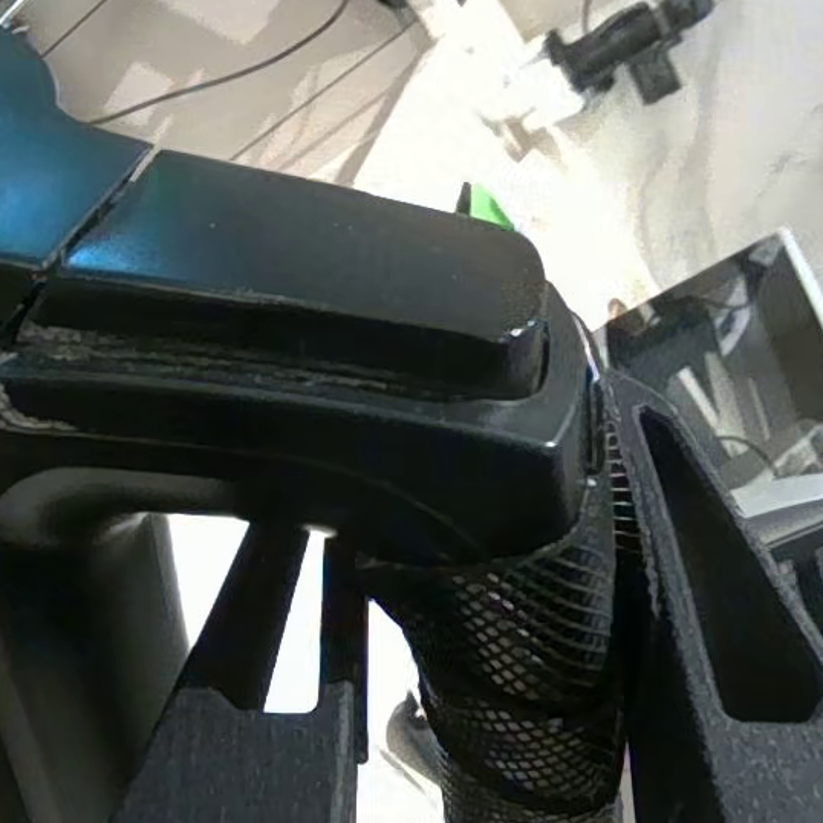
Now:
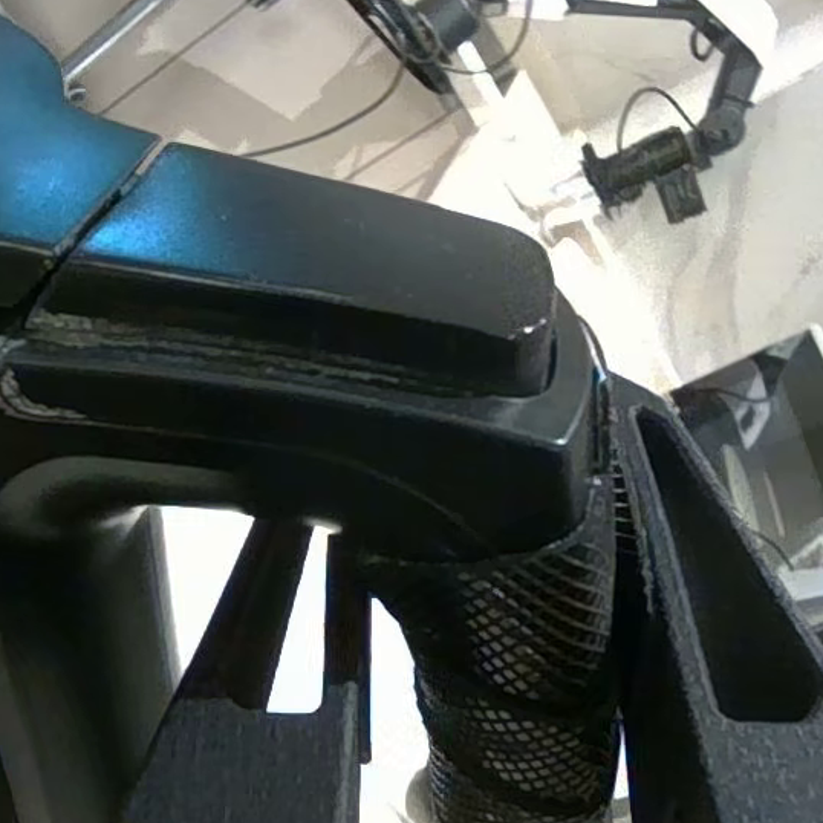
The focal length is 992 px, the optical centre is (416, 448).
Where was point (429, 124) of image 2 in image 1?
[385, 41]
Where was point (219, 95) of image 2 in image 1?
[167, 24]
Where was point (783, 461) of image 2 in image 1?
[762, 366]
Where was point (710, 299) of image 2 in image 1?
[683, 203]
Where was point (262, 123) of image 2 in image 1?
[214, 50]
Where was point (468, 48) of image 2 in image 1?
out of view
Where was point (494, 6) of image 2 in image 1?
out of view
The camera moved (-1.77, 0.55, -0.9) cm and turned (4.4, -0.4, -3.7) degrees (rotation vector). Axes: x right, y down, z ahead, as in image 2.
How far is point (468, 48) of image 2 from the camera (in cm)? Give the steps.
Same point in image 1: out of view, so can't triangulate
Depth by eye: about 134.7 cm
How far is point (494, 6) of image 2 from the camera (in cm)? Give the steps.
Same point in image 1: out of view, so can't triangulate
Depth by eye: about 128.7 cm
